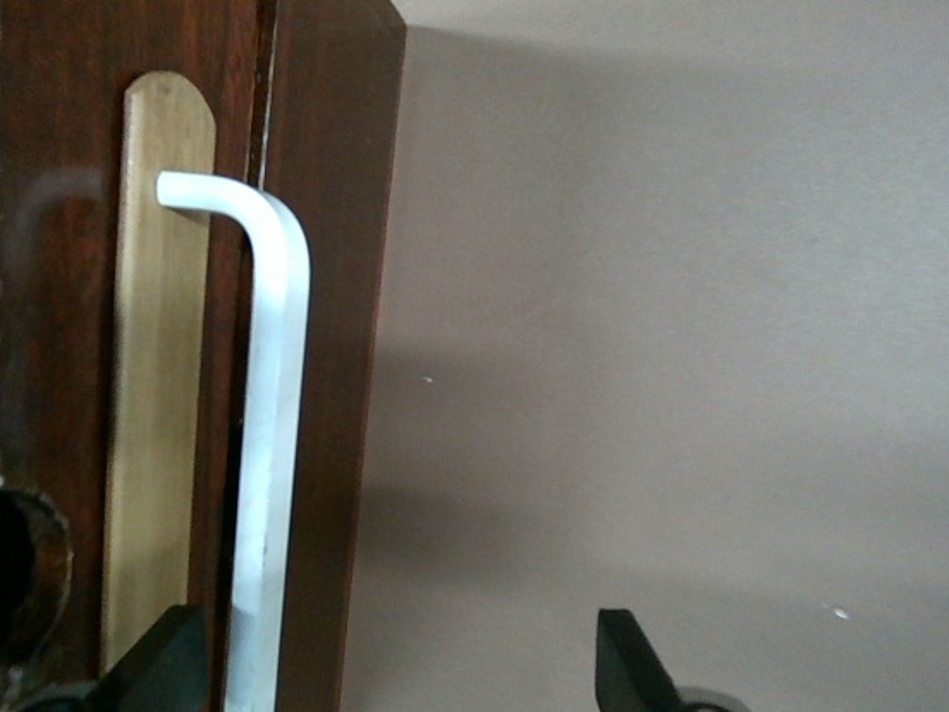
- How far to the left or right of where the gripper is pointing is the white bar handle at (274, 437)?
- Left: 2.6 cm
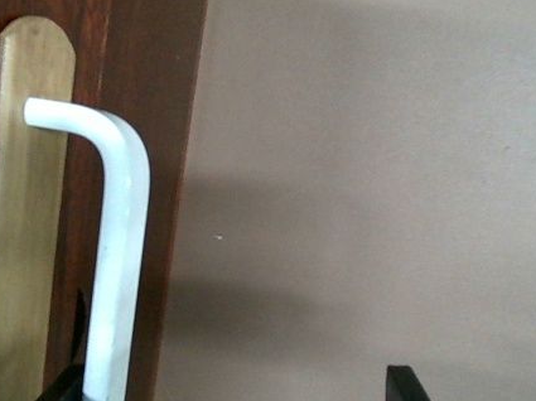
- How far to the left or right of where the gripper is pointing is the pale brass-coloured plate at (20, 215)?
- Left: 5.9 cm
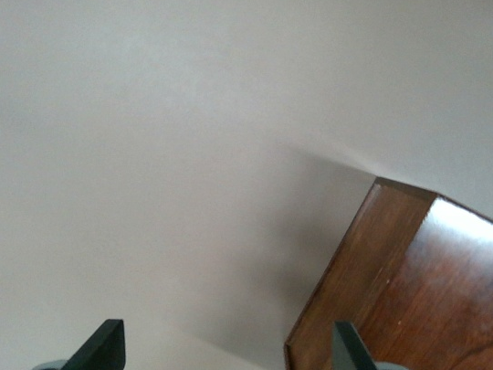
- How far to the left or right of where the gripper is pointing is the box at (411, 301)?
- Right: 19.6 cm
